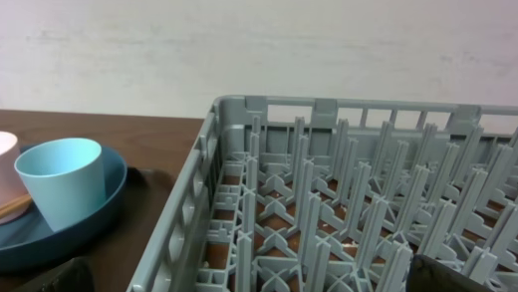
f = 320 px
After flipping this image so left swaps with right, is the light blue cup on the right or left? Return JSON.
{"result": "right"}
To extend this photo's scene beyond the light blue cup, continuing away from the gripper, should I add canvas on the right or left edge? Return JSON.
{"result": "left"}
